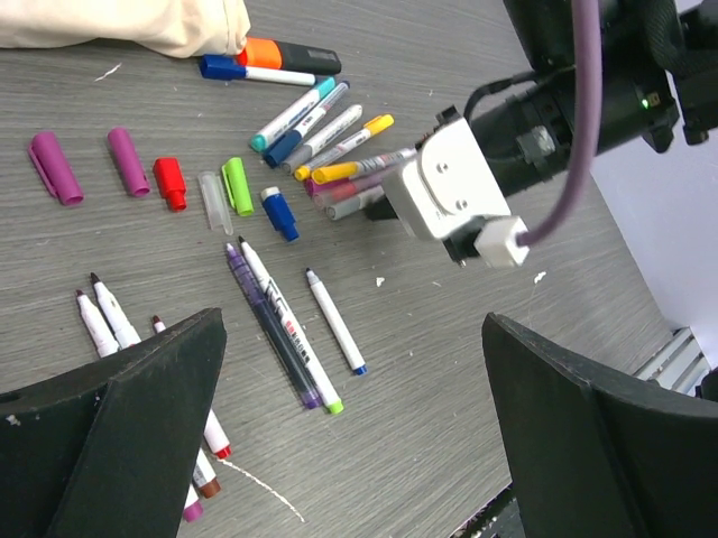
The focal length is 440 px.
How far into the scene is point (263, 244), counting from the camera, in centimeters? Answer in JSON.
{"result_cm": 30.8}
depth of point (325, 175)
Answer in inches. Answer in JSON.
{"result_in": 13.5}
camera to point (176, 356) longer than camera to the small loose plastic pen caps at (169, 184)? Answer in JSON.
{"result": false}
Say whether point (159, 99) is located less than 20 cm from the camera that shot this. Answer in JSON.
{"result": false}
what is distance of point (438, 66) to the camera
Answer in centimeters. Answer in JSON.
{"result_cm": 54.3}
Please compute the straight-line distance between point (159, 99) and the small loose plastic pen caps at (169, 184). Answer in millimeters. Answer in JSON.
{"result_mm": 76}
